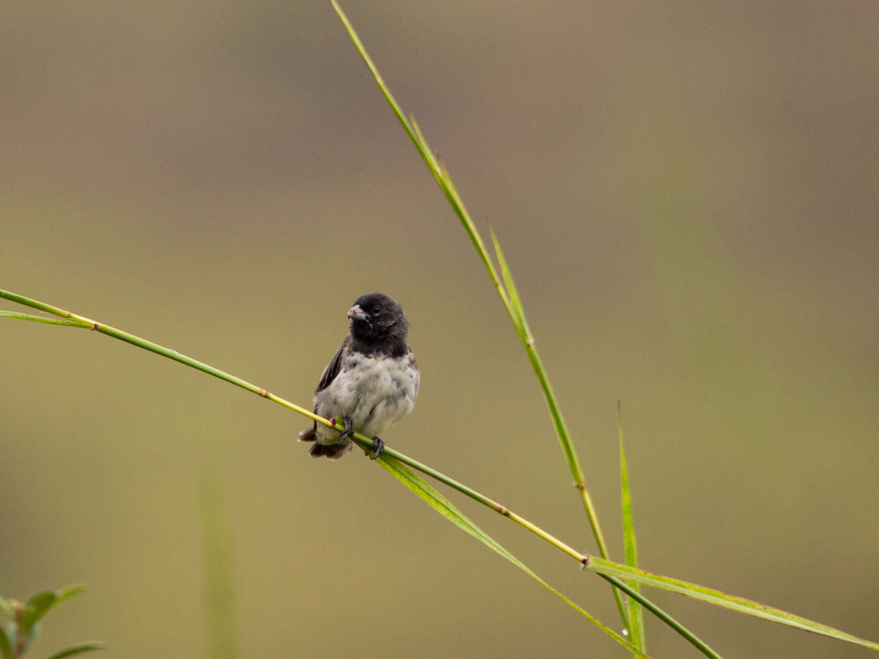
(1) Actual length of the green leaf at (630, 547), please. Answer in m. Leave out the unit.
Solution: 0.140
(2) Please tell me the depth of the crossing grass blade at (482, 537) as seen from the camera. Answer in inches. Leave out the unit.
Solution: 26.4
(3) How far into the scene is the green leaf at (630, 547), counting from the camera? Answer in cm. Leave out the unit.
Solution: 70.3
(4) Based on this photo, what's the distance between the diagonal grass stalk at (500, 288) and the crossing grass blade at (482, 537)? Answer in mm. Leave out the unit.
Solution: 139
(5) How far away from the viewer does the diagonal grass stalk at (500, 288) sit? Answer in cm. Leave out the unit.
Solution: 67.8
